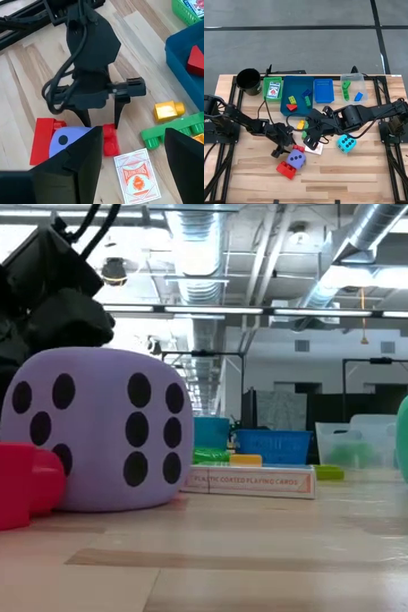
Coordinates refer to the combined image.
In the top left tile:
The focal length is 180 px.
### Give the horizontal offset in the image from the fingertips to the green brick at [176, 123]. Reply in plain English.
10.3 cm to the right.

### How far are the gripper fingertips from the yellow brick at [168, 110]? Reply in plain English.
26.6 cm from the fingertips.

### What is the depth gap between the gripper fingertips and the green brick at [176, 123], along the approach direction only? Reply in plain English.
Roughly 21.9 cm ahead of the tips.

